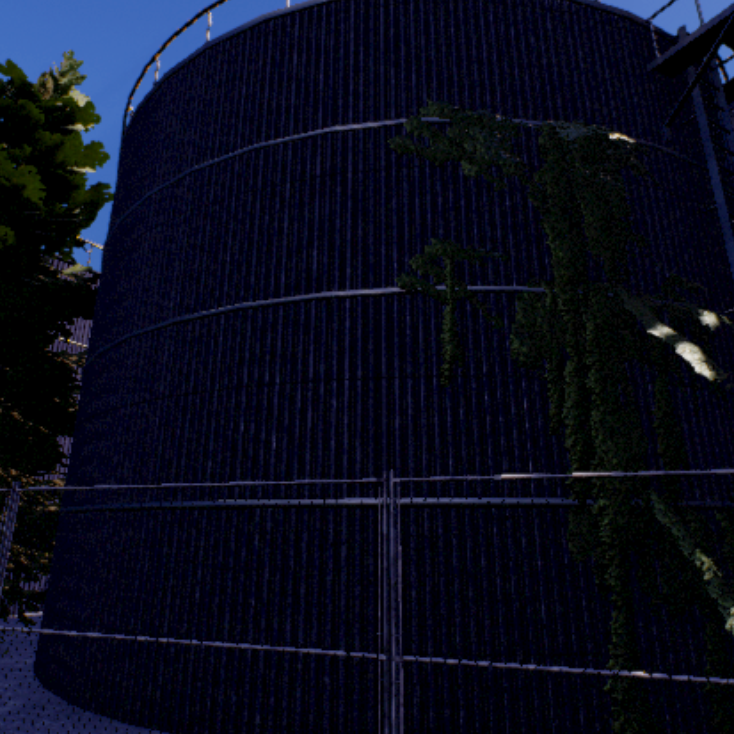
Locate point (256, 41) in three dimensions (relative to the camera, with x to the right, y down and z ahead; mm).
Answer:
(-2180, -6444, 10853)

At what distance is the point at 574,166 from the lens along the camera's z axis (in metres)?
9.23

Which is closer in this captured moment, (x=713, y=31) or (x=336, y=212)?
(x=336, y=212)

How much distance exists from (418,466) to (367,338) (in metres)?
2.02

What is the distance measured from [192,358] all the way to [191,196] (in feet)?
10.8

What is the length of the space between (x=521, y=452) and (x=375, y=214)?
4307 mm

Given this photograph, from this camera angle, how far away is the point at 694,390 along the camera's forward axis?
8679 mm

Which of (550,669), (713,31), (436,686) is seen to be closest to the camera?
(550,669)

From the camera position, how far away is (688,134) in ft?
35.0

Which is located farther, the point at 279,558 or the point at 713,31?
the point at 713,31

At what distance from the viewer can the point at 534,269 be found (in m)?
8.70

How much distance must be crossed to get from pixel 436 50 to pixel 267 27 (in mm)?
3517

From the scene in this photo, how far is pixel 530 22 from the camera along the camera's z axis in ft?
33.1

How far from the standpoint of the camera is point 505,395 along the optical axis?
813cm

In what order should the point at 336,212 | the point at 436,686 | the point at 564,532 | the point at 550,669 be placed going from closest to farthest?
the point at 550,669, the point at 436,686, the point at 564,532, the point at 336,212

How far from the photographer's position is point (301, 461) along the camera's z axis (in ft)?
27.1

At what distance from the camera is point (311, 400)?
27.7ft

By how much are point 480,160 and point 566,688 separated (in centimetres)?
757

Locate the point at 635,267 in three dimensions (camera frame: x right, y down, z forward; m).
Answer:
(4.33, -1.64, 9.09)

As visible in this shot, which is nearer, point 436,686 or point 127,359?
point 436,686

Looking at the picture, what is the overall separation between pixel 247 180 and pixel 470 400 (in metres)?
5.55

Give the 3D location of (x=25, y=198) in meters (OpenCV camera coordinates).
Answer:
(-8.91, -4.45, 14.62)

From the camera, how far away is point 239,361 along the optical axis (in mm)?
9026
